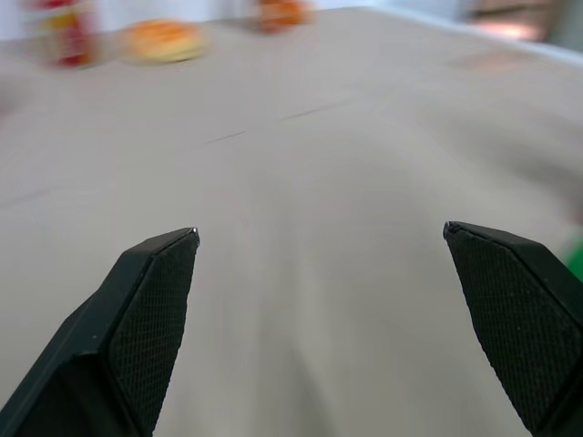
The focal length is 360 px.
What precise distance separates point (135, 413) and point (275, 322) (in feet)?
0.394

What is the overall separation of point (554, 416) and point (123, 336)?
0.075 metres

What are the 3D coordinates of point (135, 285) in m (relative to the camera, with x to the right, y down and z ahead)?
(-0.029, 0.012, 0.067)

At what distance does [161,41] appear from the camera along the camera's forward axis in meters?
0.464

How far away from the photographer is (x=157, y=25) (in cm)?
47.4

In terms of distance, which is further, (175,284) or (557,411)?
(175,284)

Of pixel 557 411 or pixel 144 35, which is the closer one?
pixel 557 411

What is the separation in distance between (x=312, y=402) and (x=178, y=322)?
9.1 cm

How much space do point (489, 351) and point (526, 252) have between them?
2.5cm

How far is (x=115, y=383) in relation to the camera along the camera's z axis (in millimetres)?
58

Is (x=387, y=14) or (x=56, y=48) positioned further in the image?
(x=387, y=14)

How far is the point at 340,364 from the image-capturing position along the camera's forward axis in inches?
6.41

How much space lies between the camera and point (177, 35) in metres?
0.472

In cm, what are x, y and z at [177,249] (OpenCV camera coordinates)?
(-2.7, 0.7, 8.6)

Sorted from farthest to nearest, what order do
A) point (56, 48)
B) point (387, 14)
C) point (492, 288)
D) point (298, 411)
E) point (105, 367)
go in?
point (387, 14) > point (56, 48) > point (298, 411) > point (492, 288) > point (105, 367)

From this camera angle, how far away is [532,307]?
0.066m

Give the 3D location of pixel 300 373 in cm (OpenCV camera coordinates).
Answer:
(0.4, 6.9, 16.0)

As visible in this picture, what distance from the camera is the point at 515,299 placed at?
0.234ft

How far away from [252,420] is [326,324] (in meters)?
0.058

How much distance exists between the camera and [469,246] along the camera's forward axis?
9.0 cm

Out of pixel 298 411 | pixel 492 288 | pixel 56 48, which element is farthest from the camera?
pixel 56 48

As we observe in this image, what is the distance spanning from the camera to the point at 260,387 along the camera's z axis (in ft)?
0.501

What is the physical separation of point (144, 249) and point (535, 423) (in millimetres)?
84
